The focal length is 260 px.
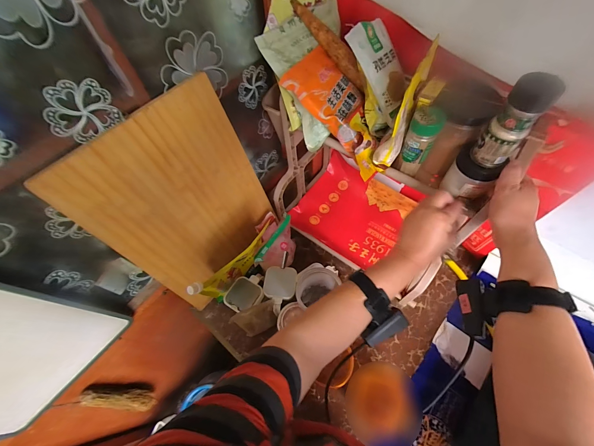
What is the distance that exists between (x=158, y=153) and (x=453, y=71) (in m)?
0.485

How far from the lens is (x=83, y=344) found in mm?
552

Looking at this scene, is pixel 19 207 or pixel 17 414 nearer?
pixel 19 207

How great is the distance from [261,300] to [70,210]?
1.253ft

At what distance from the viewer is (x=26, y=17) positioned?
0.281 meters

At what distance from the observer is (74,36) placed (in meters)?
0.317

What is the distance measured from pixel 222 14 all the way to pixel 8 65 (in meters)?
0.306

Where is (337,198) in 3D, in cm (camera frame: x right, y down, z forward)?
(12.3, -7.3, 79.7)

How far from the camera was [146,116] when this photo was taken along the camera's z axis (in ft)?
1.355

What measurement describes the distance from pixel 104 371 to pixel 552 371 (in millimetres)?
911

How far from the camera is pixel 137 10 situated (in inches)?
13.85

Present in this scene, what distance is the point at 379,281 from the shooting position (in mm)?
374

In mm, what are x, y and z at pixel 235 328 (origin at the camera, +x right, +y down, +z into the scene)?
(-154, 263, 642)

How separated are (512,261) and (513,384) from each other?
131 millimetres

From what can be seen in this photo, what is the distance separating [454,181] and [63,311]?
2.415 ft

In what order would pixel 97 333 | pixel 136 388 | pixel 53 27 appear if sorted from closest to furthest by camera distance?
pixel 53 27
pixel 97 333
pixel 136 388

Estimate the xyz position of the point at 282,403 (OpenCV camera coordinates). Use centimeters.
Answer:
(-1.5, 18.5, 26.5)

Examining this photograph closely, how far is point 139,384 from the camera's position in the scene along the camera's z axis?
816mm

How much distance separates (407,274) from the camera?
372 mm

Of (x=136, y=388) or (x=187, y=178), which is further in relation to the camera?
(x=136, y=388)

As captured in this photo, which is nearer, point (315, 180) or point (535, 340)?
point (535, 340)

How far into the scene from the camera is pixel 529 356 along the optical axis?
9.75 inches

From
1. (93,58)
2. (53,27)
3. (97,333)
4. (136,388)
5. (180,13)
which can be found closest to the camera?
(53,27)
